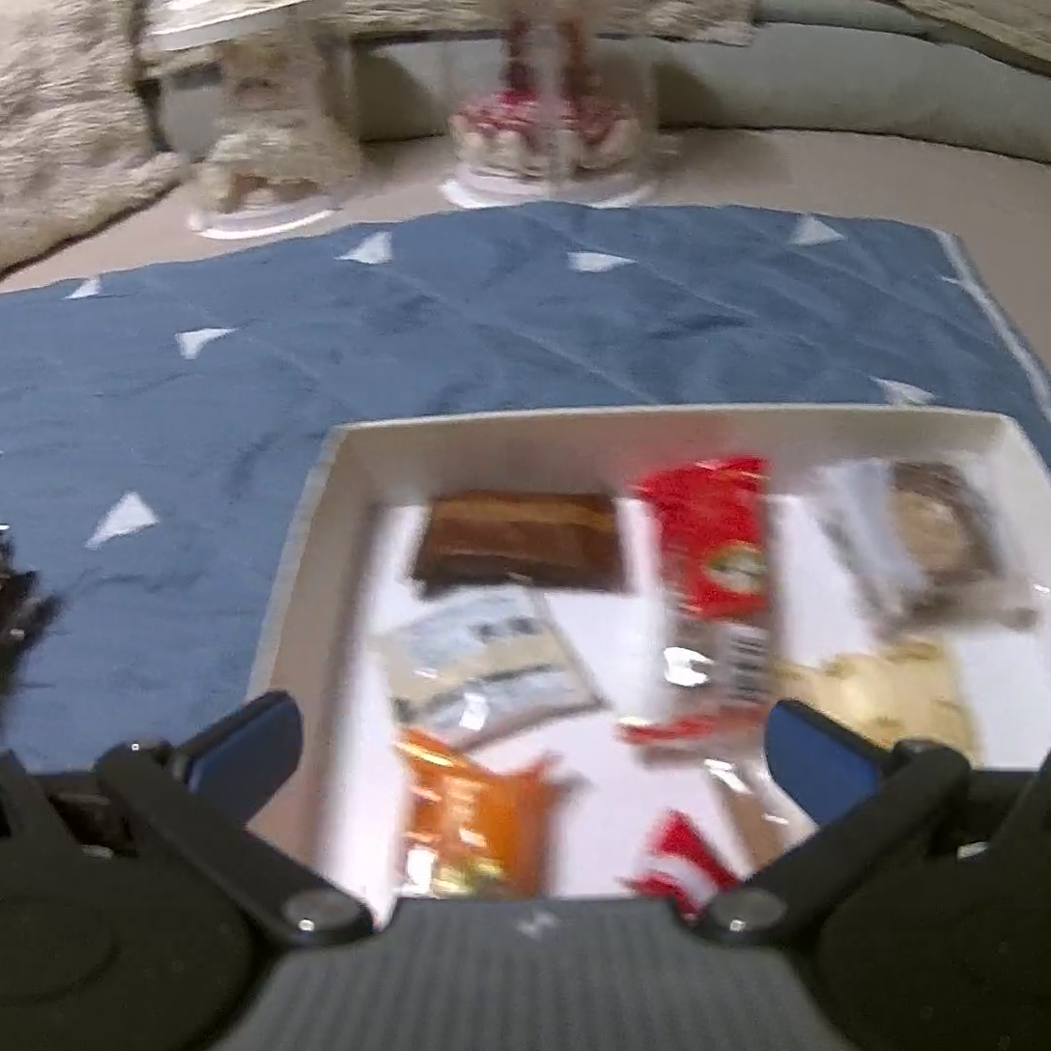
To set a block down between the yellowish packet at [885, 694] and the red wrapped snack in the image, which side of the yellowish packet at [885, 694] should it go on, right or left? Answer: left
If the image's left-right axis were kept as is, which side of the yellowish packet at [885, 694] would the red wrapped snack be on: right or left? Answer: left
